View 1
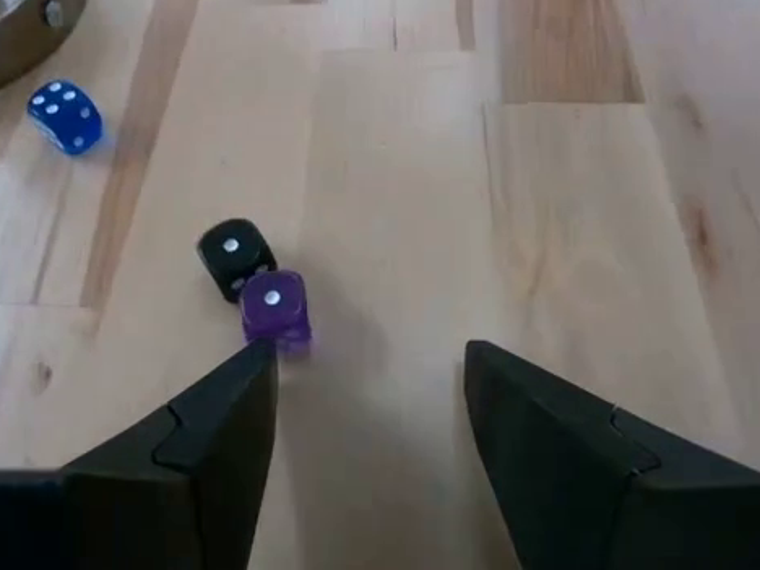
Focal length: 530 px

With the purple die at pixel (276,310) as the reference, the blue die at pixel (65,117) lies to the left in the picture.
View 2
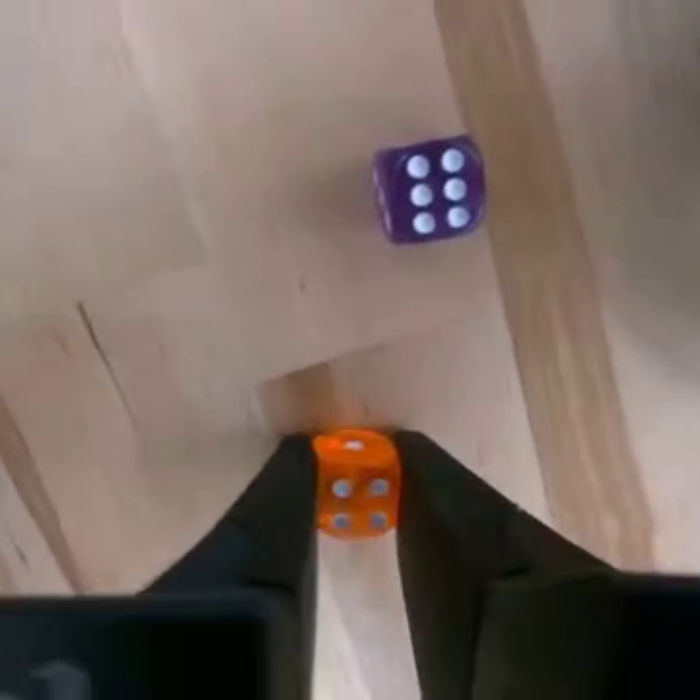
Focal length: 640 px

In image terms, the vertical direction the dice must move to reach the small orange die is down.
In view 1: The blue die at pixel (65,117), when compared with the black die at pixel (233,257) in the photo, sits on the left.
